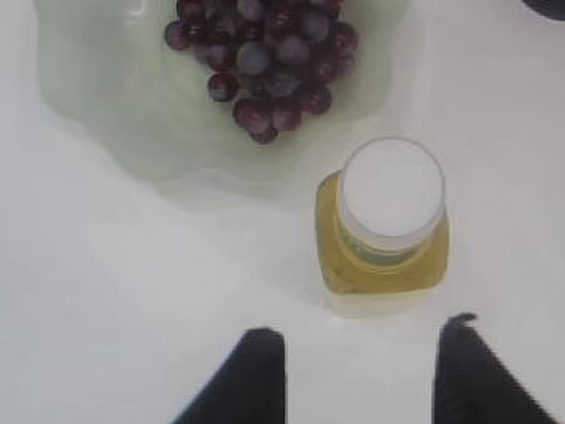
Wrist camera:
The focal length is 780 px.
| far object the spot at pixel (217,74) vs the bottle located at (387,219) | The spot at pixel (217,74). |
| nearest pick (the spot at pixel (349,225), the spot at pixel (180,123)) | The spot at pixel (349,225). |
| spatial distance the bottle located at (387,219) to the spot at pixel (538,179) | 24.2 cm. |
| Euclidean distance the spot at pixel (300,32) to the spot at pixel (180,123) | 10.6 cm. |
| distance camera to the spot at pixel (538,179) | 48.3 cm. |
| direct distance the spot at pixel (217,292)–the spot at pixel (349,225) | 21.6 cm. |
